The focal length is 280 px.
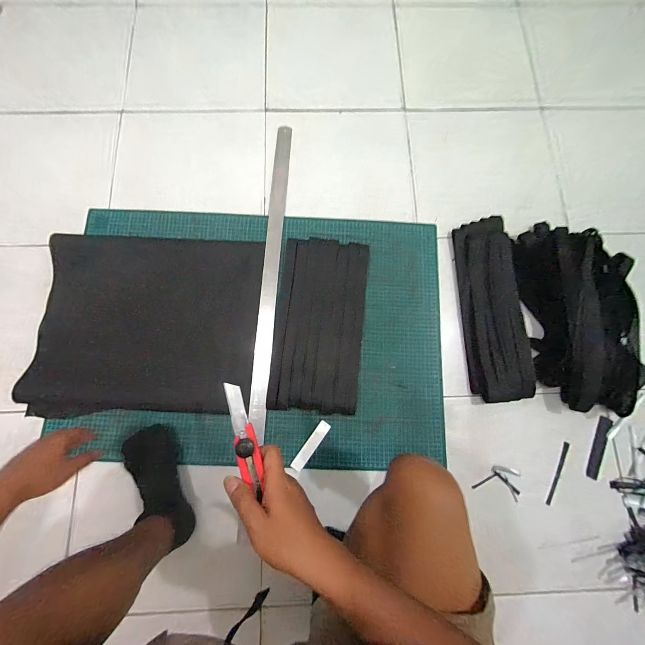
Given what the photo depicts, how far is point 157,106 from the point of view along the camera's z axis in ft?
2.488

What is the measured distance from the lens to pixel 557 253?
660 millimetres

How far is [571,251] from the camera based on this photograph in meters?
0.651

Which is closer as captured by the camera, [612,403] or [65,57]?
[612,403]

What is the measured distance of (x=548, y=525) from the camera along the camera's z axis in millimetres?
588

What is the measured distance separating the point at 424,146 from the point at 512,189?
0.260m

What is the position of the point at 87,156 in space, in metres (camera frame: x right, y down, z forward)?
(-0.735, -0.519, 0.864)

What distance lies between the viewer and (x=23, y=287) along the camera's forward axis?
0.674 metres

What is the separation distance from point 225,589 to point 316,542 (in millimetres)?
472

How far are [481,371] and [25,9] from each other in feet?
5.581

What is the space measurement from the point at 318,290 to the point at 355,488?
17.51 inches

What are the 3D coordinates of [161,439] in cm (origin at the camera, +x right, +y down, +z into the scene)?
(-34.9, 25.3, 59.8)

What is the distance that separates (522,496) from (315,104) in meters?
1.102

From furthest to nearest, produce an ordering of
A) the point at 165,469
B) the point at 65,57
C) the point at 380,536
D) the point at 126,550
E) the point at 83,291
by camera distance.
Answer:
the point at 65,57 > the point at 83,291 > the point at 165,469 > the point at 126,550 > the point at 380,536

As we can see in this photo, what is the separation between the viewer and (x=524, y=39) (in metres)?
0.828

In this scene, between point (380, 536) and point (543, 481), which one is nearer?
point (380, 536)

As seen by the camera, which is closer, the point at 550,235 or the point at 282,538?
the point at 282,538

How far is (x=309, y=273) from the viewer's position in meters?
0.665

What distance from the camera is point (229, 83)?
0.797m

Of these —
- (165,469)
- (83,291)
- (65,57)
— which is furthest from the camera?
(65,57)

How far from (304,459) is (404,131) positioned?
0.883 m

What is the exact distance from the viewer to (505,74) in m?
0.851

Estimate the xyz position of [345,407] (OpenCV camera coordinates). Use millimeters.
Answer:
(52, 192, 622)
